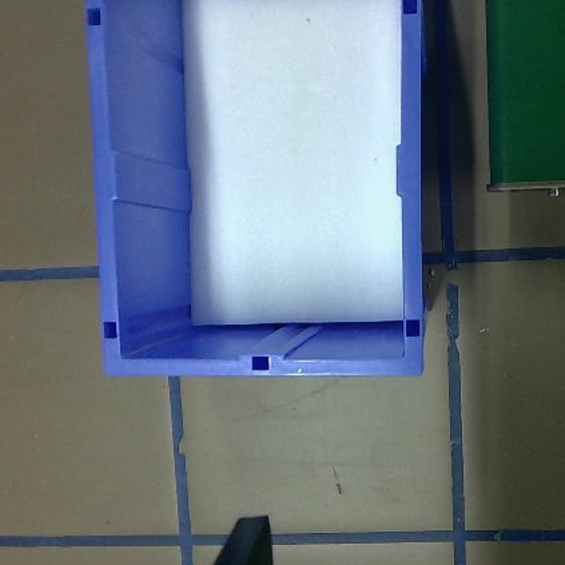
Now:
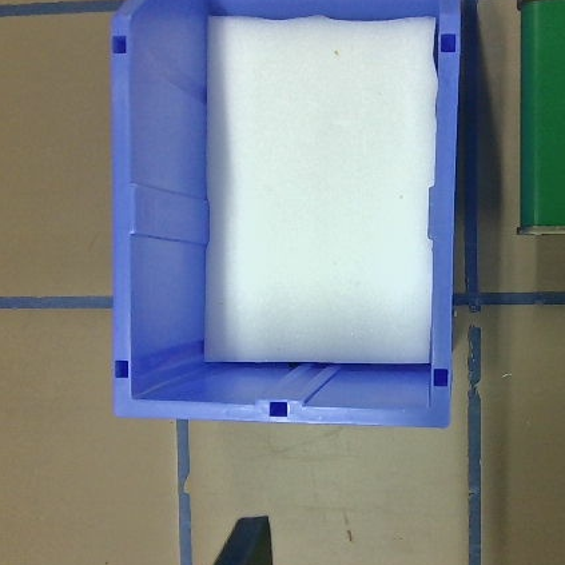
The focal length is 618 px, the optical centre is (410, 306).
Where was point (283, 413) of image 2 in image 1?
[265, 367]
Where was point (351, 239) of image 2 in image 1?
[329, 202]
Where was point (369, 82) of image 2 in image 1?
[340, 47]
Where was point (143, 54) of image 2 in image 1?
[118, 25]
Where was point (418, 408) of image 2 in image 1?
[395, 358]
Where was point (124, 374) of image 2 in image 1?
[113, 335]
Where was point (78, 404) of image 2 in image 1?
[73, 371]
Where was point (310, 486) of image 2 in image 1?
[300, 443]
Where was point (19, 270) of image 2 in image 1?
[10, 244]
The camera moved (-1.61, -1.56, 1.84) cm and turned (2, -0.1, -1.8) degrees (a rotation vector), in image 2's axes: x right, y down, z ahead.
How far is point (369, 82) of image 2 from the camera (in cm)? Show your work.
Same point in image 1: (340, 47)
Lens distortion: small
With the camera's turn undone = (340, 47) rotated by (-2, 0.1, 1.8) degrees = (350, 70)
Disparity in x = 350 − 369 = -19 px
Pixels from centre = 350 − 410 = -60 px
Depth = (focal length × move right − pixels from centre × move ahead) ÷ disparity = (618 × (-1.61) − (-60) × 1.84) ÷ (-19) = (-994.98 − (-110.4)) ÷ (-19) = -884.58 ÷ (-19) = 46.6 cm
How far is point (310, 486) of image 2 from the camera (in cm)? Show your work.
Same point in image 1: (300, 443)
Lens distortion: small
With the camera's turn undone = (300, 443) rotated by (-2, 0.1, 1.8) degrees = (296, 462)
Disparity in y = 462 − 486 = -24 px
Pixels from centre = 462 − 306 = 156 px
Depth = (focal length × move down − pixels from centre × move ahead) ÷ disparity = (618 × (-1.56) − 156 × 1.84) ÷ (-24) = (-964.08 − 287.04) ÷ (-24) = -1251.12 ÷ (-24) = 52.1 cm
